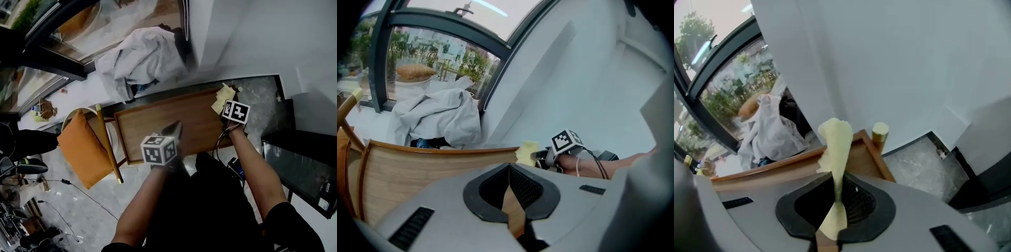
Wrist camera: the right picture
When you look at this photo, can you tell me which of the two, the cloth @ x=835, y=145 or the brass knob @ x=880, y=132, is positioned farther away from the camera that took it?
The brass knob
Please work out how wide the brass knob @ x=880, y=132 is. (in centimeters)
Approx. 2.3cm
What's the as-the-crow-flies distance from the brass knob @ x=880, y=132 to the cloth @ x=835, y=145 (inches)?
Approx. 2.7in
